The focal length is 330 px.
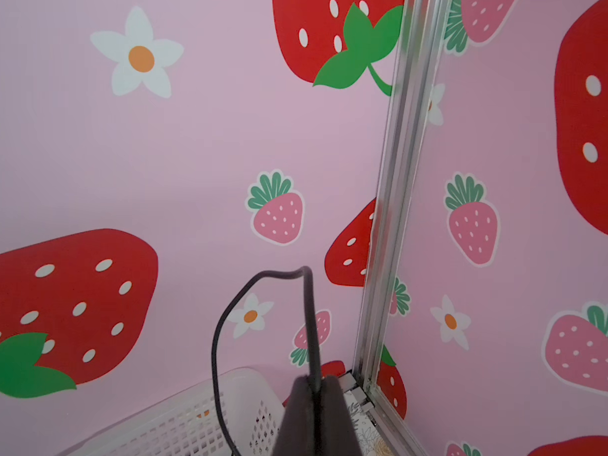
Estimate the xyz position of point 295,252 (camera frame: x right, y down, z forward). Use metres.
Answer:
(-0.011, 0.029, 0.440)

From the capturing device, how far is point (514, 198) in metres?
0.317

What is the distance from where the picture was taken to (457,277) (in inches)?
15.89

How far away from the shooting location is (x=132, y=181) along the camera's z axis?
309mm

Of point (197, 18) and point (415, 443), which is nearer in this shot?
point (197, 18)

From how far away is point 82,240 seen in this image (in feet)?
1.025

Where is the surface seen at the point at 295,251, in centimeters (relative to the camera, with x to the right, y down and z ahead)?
(-1.1, 2.8, 44.0)

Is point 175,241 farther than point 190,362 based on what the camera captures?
No

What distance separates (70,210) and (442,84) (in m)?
0.388

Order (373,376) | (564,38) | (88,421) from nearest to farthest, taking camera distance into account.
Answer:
(564,38) → (88,421) → (373,376)

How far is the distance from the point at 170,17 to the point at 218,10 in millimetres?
40

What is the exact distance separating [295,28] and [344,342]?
1.492 ft

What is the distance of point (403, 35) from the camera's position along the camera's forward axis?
36.3 cm

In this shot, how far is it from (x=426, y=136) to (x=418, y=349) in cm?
28.9

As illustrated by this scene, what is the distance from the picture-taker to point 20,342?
327mm

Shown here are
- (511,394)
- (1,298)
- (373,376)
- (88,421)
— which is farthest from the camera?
(373,376)

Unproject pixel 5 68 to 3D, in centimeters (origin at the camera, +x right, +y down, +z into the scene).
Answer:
(-20.9, -10.5, 23.7)

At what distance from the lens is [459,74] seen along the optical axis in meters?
0.341

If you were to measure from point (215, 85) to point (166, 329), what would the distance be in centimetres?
26.1

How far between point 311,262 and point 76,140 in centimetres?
29.1

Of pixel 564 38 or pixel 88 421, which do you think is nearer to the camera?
pixel 564 38

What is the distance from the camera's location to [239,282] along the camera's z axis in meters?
0.418

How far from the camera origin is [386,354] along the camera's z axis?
57.8 cm
